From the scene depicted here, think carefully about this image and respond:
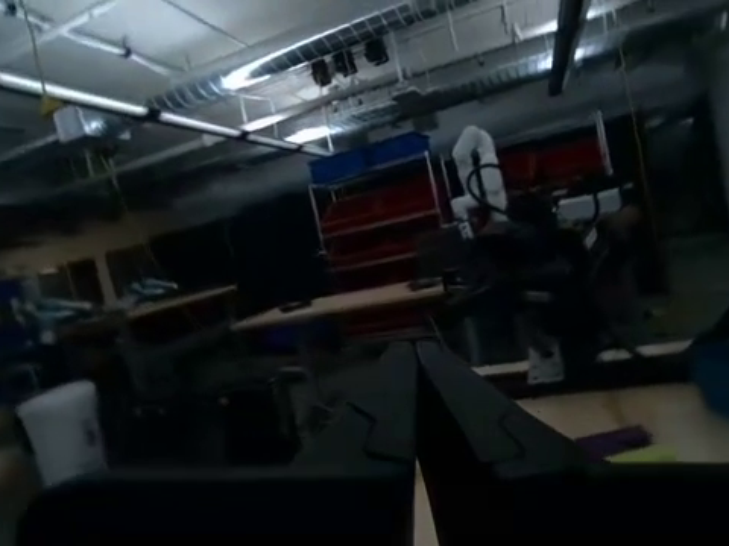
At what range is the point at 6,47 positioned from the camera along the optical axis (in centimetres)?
304.5

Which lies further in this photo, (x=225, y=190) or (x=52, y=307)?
(x=225, y=190)

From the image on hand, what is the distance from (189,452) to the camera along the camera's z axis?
278.6 centimetres

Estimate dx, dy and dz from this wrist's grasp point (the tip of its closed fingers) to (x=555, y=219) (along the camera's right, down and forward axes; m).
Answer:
(0.242, -0.092, 0.541)

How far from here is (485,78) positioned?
4192 mm

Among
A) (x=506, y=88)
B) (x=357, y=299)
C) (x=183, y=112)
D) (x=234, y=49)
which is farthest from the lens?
(x=506, y=88)

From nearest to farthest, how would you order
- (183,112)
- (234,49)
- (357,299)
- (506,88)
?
(357,299) < (234,49) < (183,112) < (506,88)

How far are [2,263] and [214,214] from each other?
1828mm

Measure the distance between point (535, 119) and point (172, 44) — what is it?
2.991m

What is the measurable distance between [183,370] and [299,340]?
92.3 centimetres

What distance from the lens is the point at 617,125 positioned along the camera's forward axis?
13.885 ft

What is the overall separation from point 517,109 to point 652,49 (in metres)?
1.205

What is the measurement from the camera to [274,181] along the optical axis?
446.6 centimetres

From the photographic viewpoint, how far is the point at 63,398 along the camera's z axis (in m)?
3.024

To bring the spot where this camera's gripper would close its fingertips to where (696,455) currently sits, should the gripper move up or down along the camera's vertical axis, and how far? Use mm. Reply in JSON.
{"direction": "down", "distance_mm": 164}

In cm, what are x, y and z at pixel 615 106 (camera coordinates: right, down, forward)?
(217.8, -144.1, 421.9)

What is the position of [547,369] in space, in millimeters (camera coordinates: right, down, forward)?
(287, 152, 766)

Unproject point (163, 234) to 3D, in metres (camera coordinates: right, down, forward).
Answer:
(-1.835, -0.352, 4.501)

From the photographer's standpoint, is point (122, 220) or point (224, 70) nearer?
point (224, 70)

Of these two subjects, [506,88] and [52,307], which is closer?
[52,307]

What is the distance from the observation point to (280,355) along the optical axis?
403.2cm

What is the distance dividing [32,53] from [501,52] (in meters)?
3.438

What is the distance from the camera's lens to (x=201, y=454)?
9.023 ft

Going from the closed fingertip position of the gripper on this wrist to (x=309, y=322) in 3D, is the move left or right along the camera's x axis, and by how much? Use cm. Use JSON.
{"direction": "left", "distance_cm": 40.3}

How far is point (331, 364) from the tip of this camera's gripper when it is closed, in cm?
417.6

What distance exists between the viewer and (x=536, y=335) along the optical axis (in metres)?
0.856

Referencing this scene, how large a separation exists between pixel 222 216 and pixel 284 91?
1.226 meters
